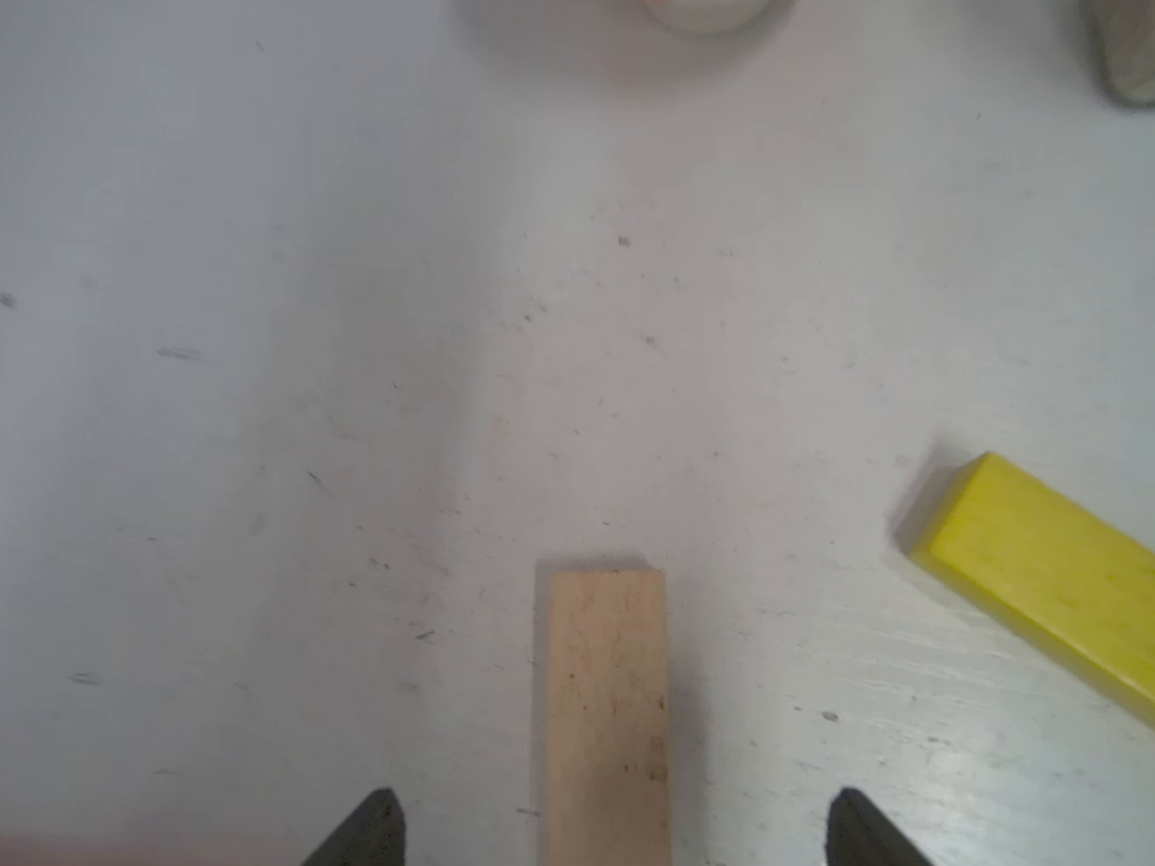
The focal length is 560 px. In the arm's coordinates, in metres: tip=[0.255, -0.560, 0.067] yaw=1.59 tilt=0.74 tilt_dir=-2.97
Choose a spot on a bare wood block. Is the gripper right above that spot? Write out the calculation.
Bare wood block: at (607, 688)
Spot straight below the gripper: (615, 756)
Gap right in the image ≈ -0.001 m
Gap up in the image ≈ 0.014 m
Image right, in the arm's axes = (cos(yaw), sin(yaw)) = (cos(1.59), sin(1.59)) = (-0.019, 1.000)
Image up, in the arm's axes = (-sin(yaw), cos(yaw)) = (-1.000, -0.019)
Move = gap right × image right + gap up × image up = -0.001 × (-0.019, 1.000) + 0.014 × (-1.000, -0.019) = (-0.014, -0.001) m
New position = tip + move = (0.255, -0.560) + (-0.014, -0.001) = (0.241, -0.561) m
Length of the move = √((-0.014)² + (-0.001)²) = 0.014 m
Lined up (within 0.02 m)? 0.014 < 0.02, so yes
